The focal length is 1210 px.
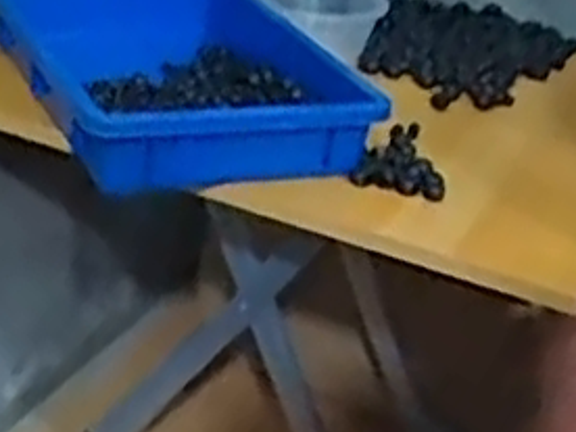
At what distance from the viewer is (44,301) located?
1256 millimetres

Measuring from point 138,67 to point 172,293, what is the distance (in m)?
0.434

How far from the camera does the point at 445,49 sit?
1045 mm

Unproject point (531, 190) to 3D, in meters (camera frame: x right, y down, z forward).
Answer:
(0.167, -0.017, 0.869)

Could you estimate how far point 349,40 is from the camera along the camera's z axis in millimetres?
1014

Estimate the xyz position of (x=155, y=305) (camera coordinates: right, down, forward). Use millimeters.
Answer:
(-149, 101, 1354)

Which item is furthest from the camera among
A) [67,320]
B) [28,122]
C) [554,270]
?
[67,320]

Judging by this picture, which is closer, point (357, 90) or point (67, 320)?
point (357, 90)

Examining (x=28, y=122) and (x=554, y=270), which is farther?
(x=28, y=122)

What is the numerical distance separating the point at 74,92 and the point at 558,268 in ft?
1.096

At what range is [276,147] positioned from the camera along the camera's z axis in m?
0.812

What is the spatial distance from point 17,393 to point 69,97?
0.554 meters

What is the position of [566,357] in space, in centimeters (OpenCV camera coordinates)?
(17.8, 9.2, 80.7)

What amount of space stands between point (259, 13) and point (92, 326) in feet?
1.658

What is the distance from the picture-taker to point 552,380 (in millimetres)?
839

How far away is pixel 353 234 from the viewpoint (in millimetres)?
813

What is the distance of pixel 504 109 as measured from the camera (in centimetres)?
96.6

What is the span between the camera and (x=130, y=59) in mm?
962

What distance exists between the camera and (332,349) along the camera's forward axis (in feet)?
3.955

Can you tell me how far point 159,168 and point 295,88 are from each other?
13.6 centimetres

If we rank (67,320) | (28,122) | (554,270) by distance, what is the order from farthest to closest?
1. (67,320)
2. (28,122)
3. (554,270)

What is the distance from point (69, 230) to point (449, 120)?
45.8cm
